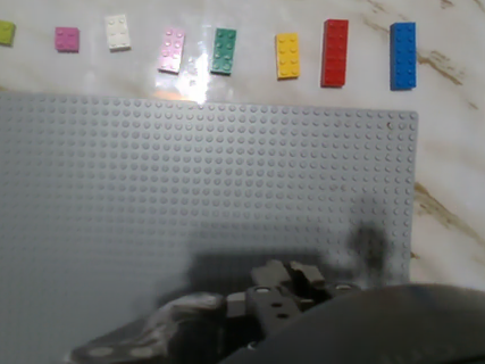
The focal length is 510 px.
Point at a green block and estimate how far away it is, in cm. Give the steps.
Pixel: (225, 40)
Opposite edges: (220, 72), (226, 29)
Span in the image = √((226 - 220)² + (72 - 29)²) = 43 px
True span ≈ 3.3 cm
Distance = focal length · true span / span in the image = 510 · 3.3 / 43 = 39.1 cm
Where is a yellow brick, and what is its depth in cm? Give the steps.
Pixel: (287, 40)
Opposite edges: (286, 33), (289, 77)
Span in the image = √((289 - 286)² + (77 - 33)²) = 44 px
True span ≈ 3.3 cm
Distance = focal length · true span / span in the image = 510 · 3.3 / 44 = 38.2 cm
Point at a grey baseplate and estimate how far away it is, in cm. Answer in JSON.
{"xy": [95, 205], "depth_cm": 38.5}
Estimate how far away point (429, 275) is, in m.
0.389
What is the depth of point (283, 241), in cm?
38.5
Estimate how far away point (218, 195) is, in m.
0.386
